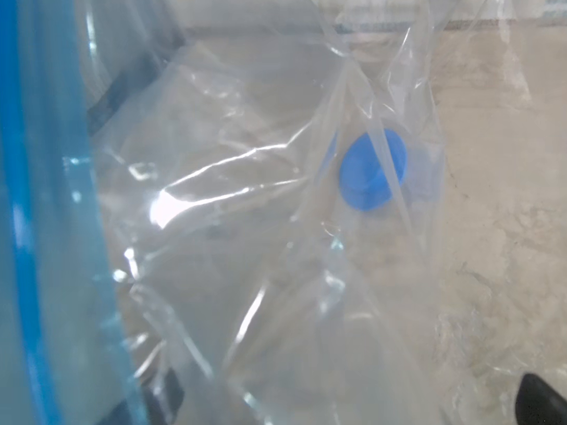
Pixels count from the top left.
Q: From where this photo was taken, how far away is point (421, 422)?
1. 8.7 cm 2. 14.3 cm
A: 2
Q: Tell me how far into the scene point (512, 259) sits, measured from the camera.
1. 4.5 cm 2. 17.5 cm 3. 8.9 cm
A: 2
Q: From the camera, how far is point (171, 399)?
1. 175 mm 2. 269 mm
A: 1
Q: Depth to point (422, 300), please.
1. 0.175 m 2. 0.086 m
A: 1
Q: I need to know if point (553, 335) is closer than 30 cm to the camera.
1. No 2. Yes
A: 2
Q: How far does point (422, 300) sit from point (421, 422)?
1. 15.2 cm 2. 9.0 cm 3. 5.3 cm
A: 3
